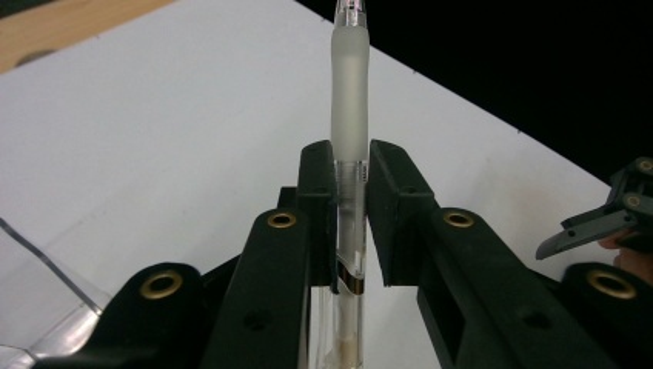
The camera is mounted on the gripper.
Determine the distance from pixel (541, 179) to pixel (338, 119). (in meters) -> About 0.292 m
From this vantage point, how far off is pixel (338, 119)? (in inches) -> About 4.0 in
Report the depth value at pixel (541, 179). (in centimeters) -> About 31.5 cm
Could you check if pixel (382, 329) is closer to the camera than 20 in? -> Yes
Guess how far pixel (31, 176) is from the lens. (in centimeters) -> About 23.6 cm
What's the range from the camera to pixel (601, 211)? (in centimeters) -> About 16.8 cm
